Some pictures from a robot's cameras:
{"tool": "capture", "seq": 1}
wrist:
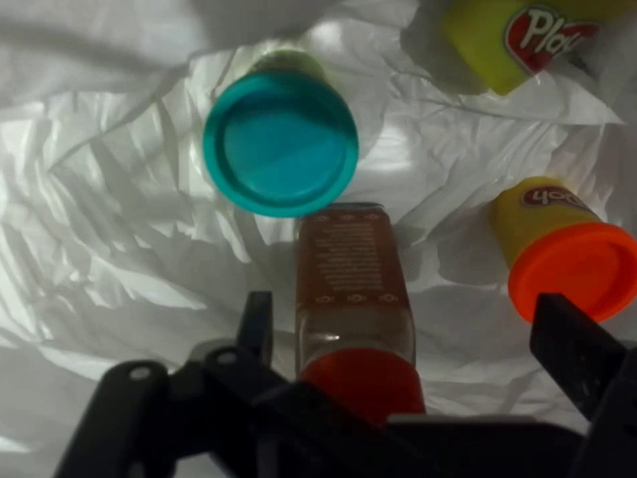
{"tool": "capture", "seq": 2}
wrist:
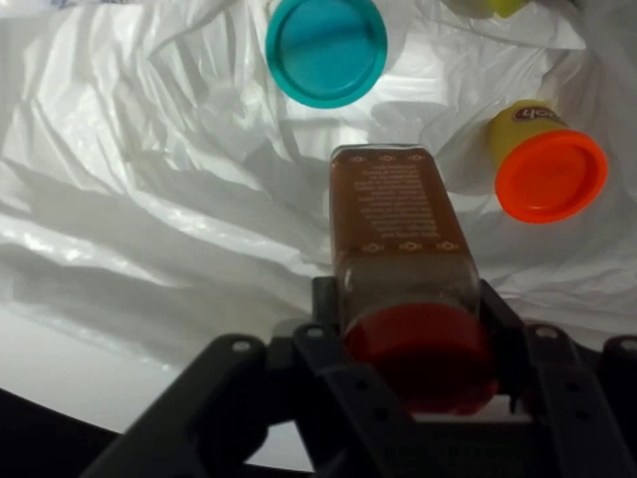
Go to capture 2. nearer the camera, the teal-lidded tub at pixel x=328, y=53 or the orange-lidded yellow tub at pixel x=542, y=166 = the teal-lidded tub
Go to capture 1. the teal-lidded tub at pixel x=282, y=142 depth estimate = 0.159 m
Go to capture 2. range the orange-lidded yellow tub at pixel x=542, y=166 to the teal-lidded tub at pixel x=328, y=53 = 0.119 m
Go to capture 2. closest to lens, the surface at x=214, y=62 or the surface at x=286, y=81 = the surface at x=286, y=81
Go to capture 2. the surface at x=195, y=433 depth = 0.089 m
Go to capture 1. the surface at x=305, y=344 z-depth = 0.169 m
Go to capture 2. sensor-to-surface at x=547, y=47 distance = 0.233 m
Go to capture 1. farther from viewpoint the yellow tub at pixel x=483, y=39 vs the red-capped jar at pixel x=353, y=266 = the red-capped jar
